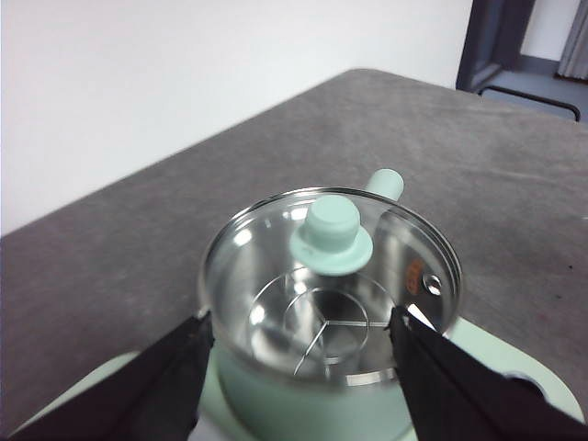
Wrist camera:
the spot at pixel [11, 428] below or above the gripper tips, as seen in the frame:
Below.
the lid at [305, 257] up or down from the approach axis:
Down.
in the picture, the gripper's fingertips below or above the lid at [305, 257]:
Below.
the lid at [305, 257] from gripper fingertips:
116 mm.
